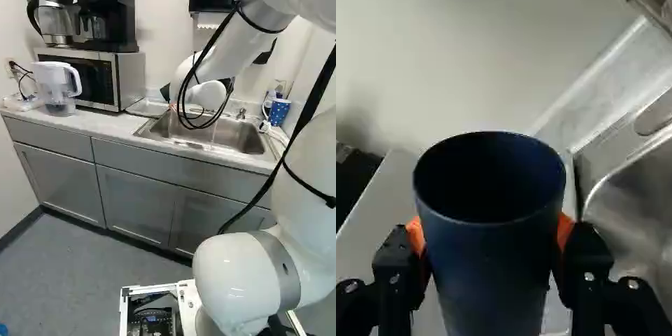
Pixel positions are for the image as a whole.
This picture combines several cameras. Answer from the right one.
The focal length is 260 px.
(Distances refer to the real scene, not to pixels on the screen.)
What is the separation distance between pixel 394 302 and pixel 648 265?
459mm

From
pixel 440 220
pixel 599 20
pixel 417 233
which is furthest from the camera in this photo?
pixel 599 20

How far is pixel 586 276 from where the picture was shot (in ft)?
0.405

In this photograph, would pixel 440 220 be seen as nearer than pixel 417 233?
Yes

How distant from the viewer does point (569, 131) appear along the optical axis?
52.9 centimetres

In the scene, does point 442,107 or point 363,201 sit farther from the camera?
point 442,107

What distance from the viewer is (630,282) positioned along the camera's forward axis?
4.89 inches

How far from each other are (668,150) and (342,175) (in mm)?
561

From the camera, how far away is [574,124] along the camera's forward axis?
517 mm

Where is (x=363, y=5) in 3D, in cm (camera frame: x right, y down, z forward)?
(-24.3, -28.0, 42.8)

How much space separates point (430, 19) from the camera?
43.3 centimetres

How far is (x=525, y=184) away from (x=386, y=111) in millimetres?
533

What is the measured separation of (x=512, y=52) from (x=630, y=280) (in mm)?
425

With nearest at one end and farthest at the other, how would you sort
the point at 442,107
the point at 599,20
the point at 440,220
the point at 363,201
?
the point at 440,220
the point at 599,20
the point at 363,201
the point at 442,107

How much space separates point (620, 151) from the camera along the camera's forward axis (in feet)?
1.415

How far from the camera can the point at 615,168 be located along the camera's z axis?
0.425 m

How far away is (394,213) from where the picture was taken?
0.477 m

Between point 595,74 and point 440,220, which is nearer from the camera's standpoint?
point 440,220

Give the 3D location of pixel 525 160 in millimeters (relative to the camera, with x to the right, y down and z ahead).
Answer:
(12, -4, 149)

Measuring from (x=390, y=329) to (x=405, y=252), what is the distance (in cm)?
3.4

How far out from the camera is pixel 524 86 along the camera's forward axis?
0.503m

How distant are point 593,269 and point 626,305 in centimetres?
1.9

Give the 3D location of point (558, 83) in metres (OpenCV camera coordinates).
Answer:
(0.101, -0.159, 0.492)
